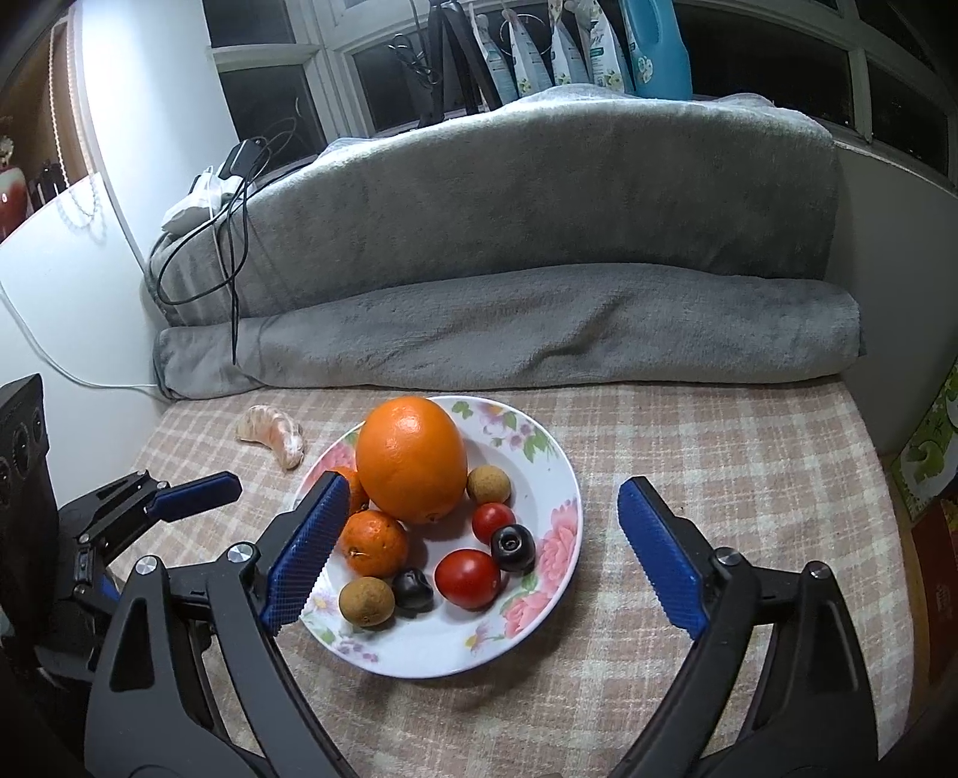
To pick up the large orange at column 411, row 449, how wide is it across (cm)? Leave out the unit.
6.2
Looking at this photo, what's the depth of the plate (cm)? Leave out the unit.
14.4
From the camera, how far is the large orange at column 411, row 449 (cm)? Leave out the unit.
18.6
